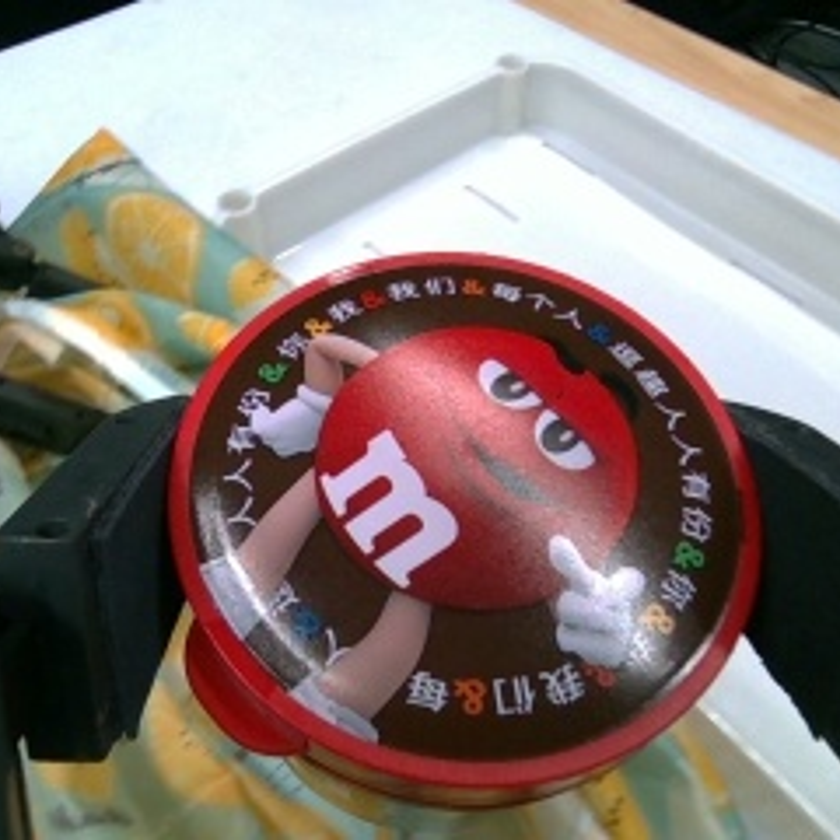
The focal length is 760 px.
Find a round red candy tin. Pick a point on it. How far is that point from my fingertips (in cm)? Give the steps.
Where the fingertips would meet: pixel (440, 464), depth ≈ 11.2 cm
Round red candy tin: pixel (463, 526), depth ≈ 8.3 cm
Forward = object depth - fingertip depth = 8.3 - 11.2 = -2.9 cm
Right of the fingertips ≈ 0.0 cm
Down from the fingertips ≈ 0.5 cm
Total distance = sqrt(forward^2 + right^2 + down^2) = sqrt((-2.9)^2 + 0.0^2 + 0.5^2) = 2.9 cm
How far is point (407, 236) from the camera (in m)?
0.353
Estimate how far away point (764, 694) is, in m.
0.231
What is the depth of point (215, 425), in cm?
8.9
